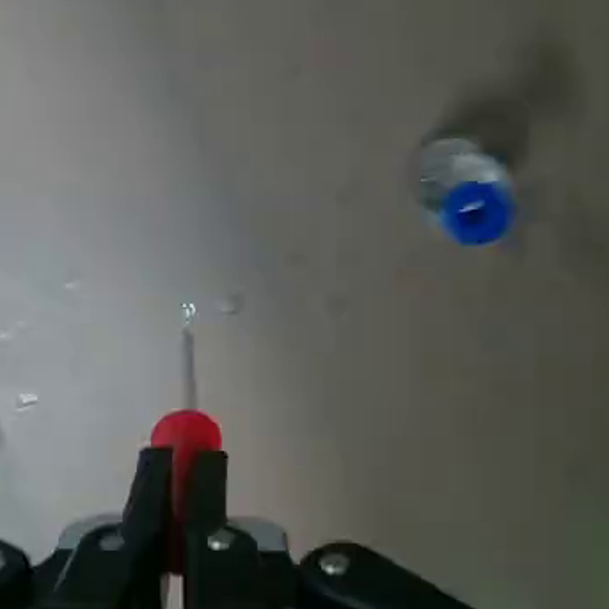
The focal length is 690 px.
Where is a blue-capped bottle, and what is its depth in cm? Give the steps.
Position in the image: (464, 183)
Endpoints: (419, 190), (514, 190)
Size in the image = 514 - 419 = 95 px
Real size ≈ 5.6 cm
Distance = focal length * real size / size in the image = 690 * 5.6 / 95 = 40.7 cm
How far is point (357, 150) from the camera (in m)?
0.477
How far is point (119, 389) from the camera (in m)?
0.558
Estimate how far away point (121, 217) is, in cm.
51.2
